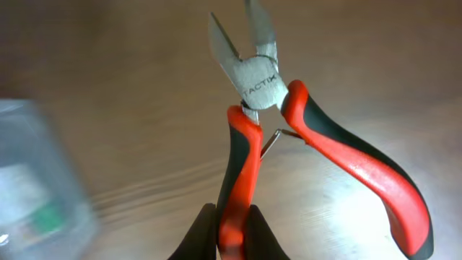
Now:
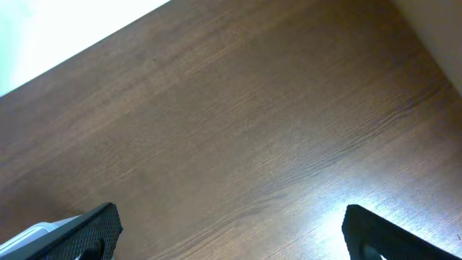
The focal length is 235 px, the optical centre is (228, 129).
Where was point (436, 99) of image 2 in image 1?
out of view
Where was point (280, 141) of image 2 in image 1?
[378, 46]
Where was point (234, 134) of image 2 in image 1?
[304, 17]
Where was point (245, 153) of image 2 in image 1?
[314, 54]
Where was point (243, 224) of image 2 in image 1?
[282, 166]
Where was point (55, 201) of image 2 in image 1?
out of view
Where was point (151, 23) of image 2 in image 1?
out of view
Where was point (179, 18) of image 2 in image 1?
out of view
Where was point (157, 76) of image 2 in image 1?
out of view
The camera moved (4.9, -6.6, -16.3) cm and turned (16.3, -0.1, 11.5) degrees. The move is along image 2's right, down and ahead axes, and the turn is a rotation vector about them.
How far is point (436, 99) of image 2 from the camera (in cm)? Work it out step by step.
Same point in image 1: out of view, so can't triangulate
Estimated depth ≈ 42.8 cm
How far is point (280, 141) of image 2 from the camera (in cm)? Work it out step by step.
Same point in image 1: (378, 46)
Lens distortion: small
With the camera's turn undone = (378, 46) rotated by (-16.3, 0.1, -11.5) degrees = (356, 90)
Parallax in x = 356 − 280 = 76 px
Pixels from centre = 356 − 228 = 128 px
Depth = (focal length × move right − pixels from centre × move ahead) / parallax = (235 × 4.9 − 128 × (-16.3)) / 76 = (1151.5 − (-2086.4)) / 76 = 3237.9 / 76 = 42.6 cm
